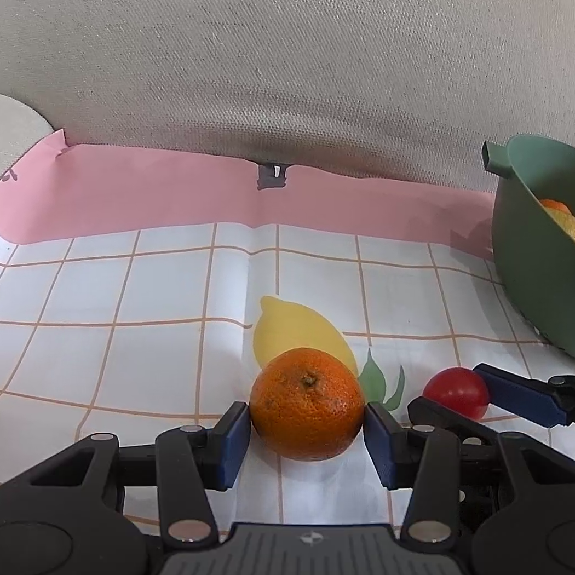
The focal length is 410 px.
Which way sideways should the red fruit seen at (456, 387) move so that it sits halfway across the photo horizontally?
Left.
The orange seen at (307, 400) is the destination. Which way should the green bowl seen at (562, 291) be pushed: left or right?
Left.
Is the orange seen at (307, 400) narrow enough to fit in the gripper, which opens to 10 cm? Reply YES or NO.
YES.
In the image, is the green bowl seen at (562, 291) down or up with respect to the orange seen at (307, 400)?
Up.
To bring the green bowl seen at (562, 291) over to the red fruit seen at (456, 387), does the robot need to move it down or up in the image?
Down.
